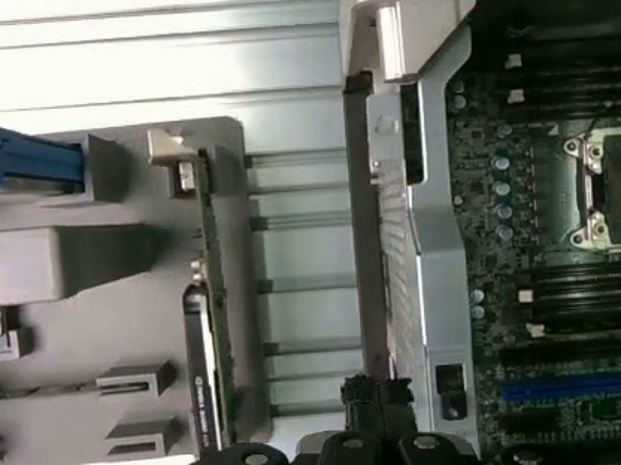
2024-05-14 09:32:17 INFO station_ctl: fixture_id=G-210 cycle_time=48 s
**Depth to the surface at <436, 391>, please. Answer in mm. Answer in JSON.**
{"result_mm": 203}

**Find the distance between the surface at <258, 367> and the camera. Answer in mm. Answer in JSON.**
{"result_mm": 374}

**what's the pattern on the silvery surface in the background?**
It has straight parallel grooves running across it.

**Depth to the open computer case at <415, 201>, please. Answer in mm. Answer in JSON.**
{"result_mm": 216}

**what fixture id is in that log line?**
G-210

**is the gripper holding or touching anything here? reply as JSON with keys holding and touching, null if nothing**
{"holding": null, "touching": null}

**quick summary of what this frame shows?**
A top-down wrist view of a gripper beside an open computer chassis with a motherboard on the right, and a grey fixture holding an upright card on the left over a ridged metallic surface.

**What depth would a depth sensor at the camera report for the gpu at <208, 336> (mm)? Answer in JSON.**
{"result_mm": 295}

